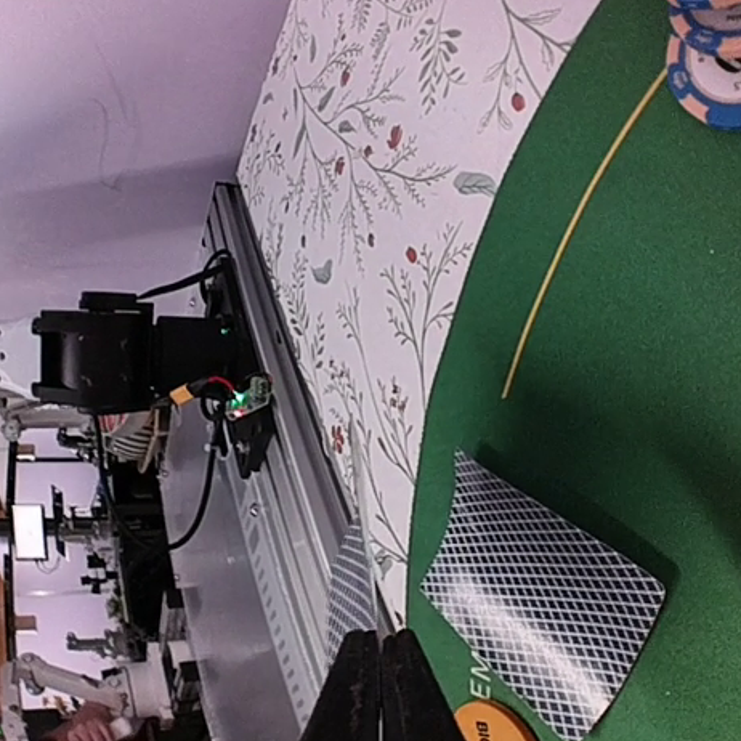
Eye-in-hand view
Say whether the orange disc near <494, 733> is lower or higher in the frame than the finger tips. In the frame, the orange disc near <494, 733> appears lower than the finger tips.
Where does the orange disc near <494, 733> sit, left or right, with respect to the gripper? Going by the photo, right.
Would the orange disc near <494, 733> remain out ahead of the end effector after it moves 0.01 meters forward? Yes
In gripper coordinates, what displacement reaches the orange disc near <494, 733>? You'd move 0.041 meters right, 0.091 meters down and 0.025 meters forward.
